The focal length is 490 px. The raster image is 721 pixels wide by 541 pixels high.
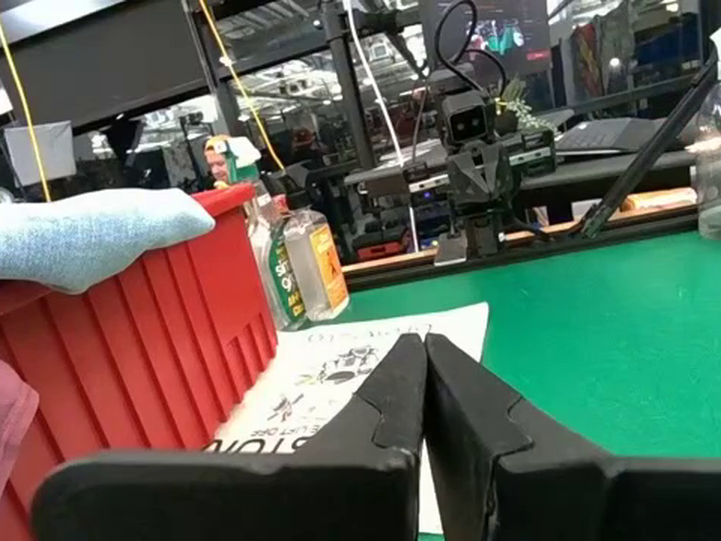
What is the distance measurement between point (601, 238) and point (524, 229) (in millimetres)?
114

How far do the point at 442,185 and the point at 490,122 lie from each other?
3.67 inches

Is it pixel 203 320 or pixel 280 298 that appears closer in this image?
pixel 203 320

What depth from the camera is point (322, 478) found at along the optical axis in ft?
0.114

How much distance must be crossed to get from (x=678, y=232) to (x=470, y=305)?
330 mm

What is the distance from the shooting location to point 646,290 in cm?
53.5

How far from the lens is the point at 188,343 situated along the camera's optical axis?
423 millimetres

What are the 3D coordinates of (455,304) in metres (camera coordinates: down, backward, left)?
(0.045, -0.639, -0.126)

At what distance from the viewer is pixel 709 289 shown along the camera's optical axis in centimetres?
49.8

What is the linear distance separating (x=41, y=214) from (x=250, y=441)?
10.59 inches

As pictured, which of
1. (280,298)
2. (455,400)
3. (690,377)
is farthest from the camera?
(280,298)

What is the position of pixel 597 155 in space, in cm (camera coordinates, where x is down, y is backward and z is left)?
(-23.5, -98.4, -48.4)

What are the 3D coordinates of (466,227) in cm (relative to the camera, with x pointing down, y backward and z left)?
(-6.5, -74.6, -16.3)

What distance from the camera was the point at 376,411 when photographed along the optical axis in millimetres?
70

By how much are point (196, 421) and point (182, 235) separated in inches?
7.74

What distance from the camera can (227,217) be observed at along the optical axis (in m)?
0.509

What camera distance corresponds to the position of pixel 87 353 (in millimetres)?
314

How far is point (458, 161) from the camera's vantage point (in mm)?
567

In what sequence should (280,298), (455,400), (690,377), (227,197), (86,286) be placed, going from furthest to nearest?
(280,298) > (227,197) > (690,377) > (86,286) > (455,400)

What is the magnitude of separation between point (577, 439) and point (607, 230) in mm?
766

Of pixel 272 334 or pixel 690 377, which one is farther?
pixel 272 334

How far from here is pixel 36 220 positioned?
230mm

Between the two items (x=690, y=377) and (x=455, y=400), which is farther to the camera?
(x=690, y=377)
